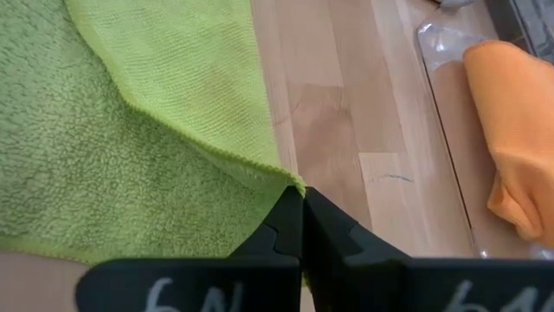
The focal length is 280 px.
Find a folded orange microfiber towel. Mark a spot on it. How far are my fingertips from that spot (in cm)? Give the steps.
Where the fingertips would meet: pixel (304, 204), depth ~ 10.9 cm
Folded orange microfiber towel: pixel (512, 130), depth ~ 21.6 cm
Forward = object depth - fingertip depth = 21.6 - 10.9 = 10.7 cm
Right of the fingertips ~ 17.2 cm
Down from the fingertips ~ -3.9 cm
Total distance = sqrt(forward**2 + right**2 + down**2) = sqrt(10.7**2 + 17.2**2 + (-3.9)**2) = 20.6 cm
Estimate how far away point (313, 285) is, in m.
0.084
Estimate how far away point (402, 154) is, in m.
0.205
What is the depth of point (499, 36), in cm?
31.6
